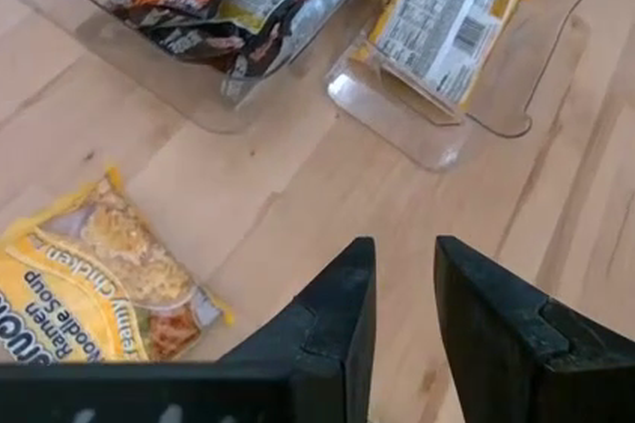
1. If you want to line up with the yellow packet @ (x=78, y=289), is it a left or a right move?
Left!
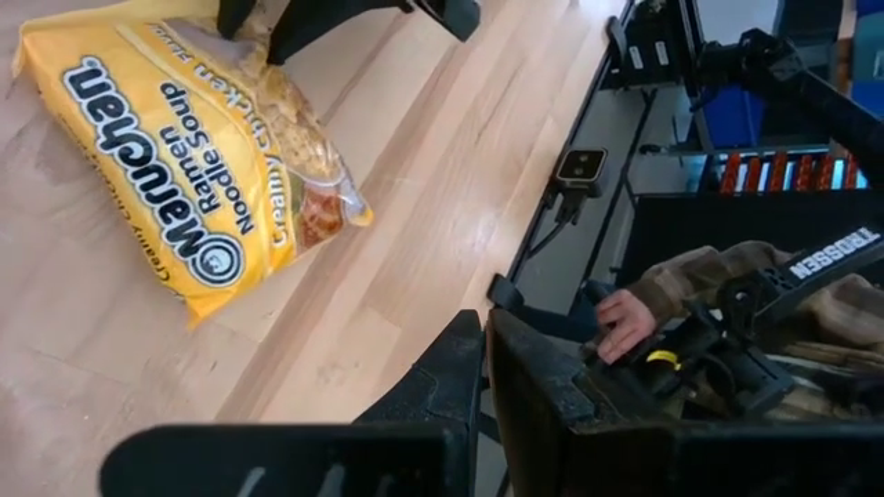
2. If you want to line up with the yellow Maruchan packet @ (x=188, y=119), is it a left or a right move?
Left!
